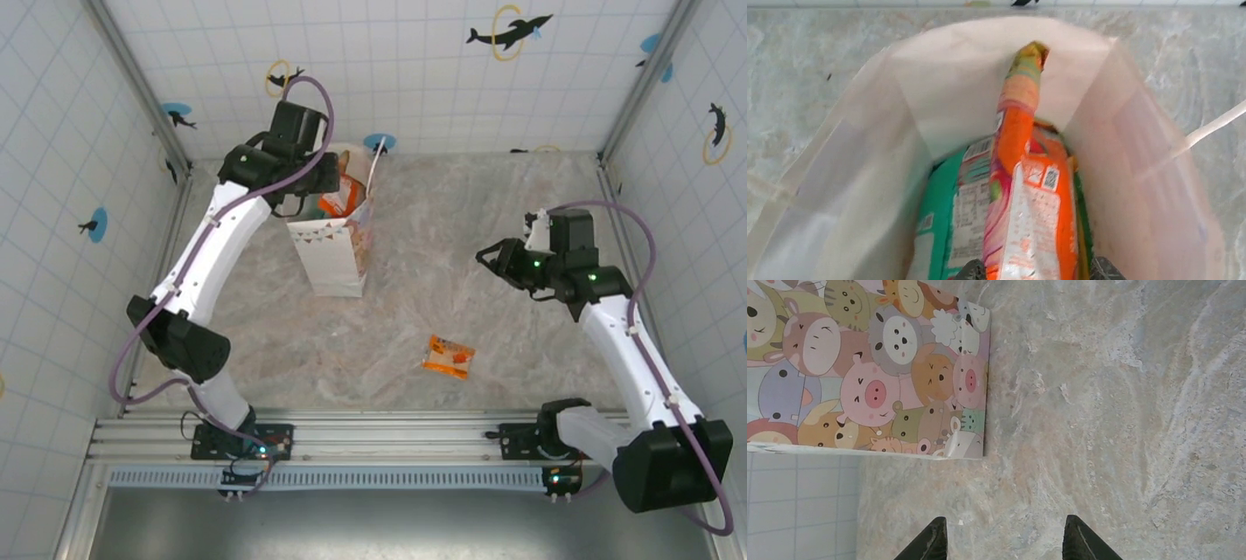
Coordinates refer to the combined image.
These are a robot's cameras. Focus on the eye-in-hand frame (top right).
Distance from the jaw tips to the orange packet at (1030, 234) along the approach axis? [centimeters] No need to be exact.
9
